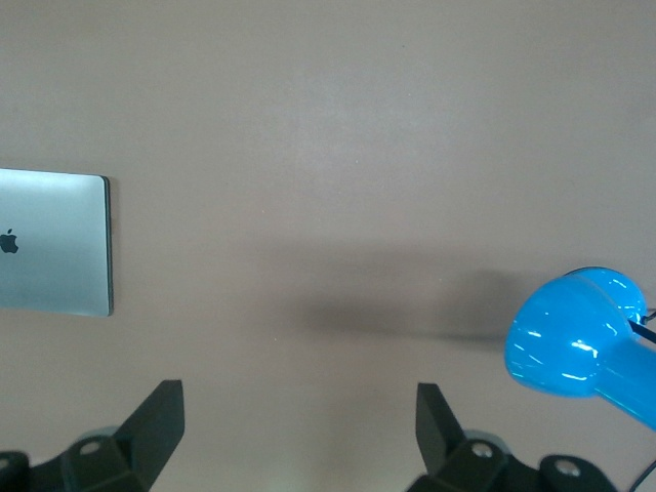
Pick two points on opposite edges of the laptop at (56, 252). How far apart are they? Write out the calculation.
True size ≈ 21.2 cm
Edge pixels: (56, 172), (56, 312)
Apparent size = 312 − 172 = 140 px
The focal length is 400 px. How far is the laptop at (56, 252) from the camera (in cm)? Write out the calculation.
Distance = focal length × true size ÷ apparent size = 400 × 21.2 ÷ 140 = 60.6 cm
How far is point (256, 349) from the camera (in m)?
0.599
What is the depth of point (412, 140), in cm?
53.2
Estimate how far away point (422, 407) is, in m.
0.143
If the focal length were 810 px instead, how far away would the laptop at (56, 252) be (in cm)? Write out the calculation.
Distance = focal length × true size ÷ apparent size = 810 × 21.2 ÷ 140 = 122.7 cm
